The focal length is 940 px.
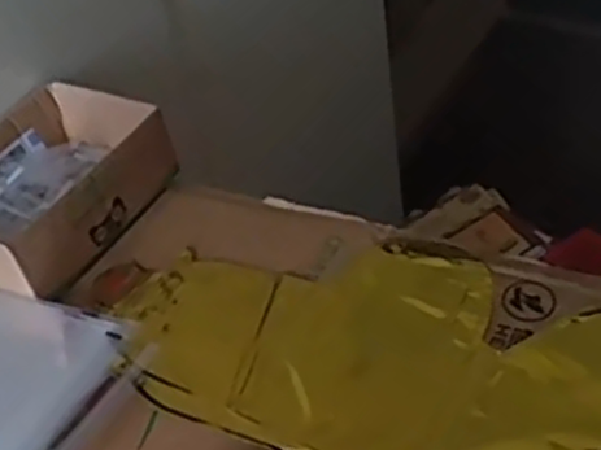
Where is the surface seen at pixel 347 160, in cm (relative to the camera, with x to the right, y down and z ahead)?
(7.6, -10.5, 151.5)

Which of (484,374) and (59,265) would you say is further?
(59,265)

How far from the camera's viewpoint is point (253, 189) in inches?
52.67

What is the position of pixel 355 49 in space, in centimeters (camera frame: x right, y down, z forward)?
(8.6, -27.5, 146.7)

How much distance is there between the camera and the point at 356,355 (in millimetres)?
664

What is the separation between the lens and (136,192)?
790mm

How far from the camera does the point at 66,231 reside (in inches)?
29.11

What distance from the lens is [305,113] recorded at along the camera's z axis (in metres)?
1.469

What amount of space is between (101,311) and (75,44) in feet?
1.040

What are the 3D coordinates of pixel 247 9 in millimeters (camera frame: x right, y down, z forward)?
(-76, -311, 1357)

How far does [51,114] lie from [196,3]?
51.3cm

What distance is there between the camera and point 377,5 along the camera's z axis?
1.478 m

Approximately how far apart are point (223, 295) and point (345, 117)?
2.675 ft

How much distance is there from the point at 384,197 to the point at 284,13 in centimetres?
36.3

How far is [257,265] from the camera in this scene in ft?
2.468

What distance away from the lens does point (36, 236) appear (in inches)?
28.09

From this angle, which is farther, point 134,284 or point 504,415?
point 134,284

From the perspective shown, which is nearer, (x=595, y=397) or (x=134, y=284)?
(x=595, y=397)

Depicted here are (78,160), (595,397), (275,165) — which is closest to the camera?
(595,397)

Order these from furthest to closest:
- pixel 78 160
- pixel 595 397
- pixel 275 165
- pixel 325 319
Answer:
1. pixel 275 165
2. pixel 78 160
3. pixel 325 319
4. pixel 595 397

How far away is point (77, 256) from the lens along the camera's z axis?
758 millimetres

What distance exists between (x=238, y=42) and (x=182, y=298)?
0.718 meters

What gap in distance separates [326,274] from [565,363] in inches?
7.68
